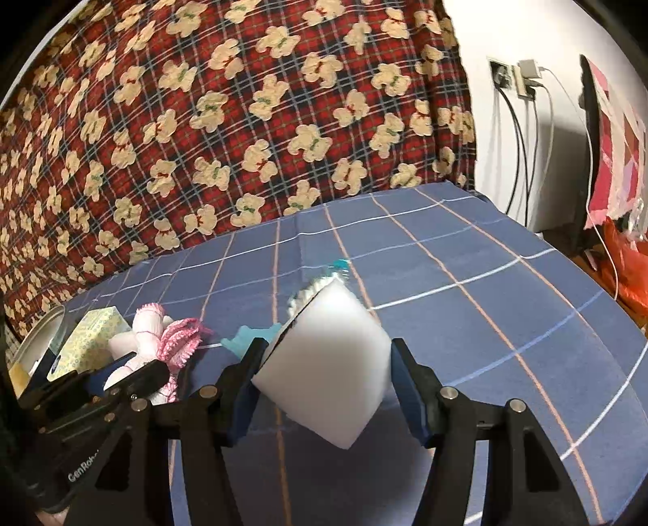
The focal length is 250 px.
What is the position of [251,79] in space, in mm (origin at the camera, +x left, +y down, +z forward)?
(127, -337, 304)

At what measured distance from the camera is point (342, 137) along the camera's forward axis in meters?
0.389

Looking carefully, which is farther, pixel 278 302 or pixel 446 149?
pixel 446 149

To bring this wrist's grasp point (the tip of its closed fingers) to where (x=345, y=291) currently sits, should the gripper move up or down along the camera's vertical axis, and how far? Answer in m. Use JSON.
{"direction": "up", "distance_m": 0.031}

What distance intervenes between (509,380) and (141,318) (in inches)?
10.91

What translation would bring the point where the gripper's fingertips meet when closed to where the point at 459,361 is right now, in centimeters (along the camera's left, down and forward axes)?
(-9.4, 2.3, 2.5)

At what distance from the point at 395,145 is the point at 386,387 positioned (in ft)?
1.443

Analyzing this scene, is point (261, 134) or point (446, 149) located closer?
point (261, 134)

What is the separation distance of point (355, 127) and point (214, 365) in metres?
0.420

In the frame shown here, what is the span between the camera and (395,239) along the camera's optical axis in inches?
12.08

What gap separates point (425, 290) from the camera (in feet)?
0.727

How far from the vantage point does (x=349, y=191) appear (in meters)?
0.455

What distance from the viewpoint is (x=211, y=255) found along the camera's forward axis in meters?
0.386

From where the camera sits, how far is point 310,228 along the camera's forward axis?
1.246 ft

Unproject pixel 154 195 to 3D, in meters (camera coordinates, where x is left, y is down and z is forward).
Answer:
(0.327, -0.158, 0.370)

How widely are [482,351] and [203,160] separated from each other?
0.479 meters

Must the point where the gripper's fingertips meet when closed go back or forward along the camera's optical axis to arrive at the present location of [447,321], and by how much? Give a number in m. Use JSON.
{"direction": "forward", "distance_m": 0.058}

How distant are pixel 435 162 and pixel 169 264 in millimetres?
563

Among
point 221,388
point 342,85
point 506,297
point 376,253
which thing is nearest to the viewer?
point 221,388

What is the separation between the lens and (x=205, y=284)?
0.312 m

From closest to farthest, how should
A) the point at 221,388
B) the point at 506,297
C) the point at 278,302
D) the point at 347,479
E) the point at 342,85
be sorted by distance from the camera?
the point at 221,388
the point at 347,479
the point at 506,297
the point at 278,302
the point at 342,85

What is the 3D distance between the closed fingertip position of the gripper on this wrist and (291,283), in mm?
151

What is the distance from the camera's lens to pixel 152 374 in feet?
0.406

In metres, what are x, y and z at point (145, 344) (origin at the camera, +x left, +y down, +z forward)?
(0.133, 0.048, 0.143)

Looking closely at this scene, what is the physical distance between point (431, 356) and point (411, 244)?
0.529 ft

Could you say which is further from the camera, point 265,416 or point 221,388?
point 265,416

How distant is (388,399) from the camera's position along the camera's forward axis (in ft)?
0.474
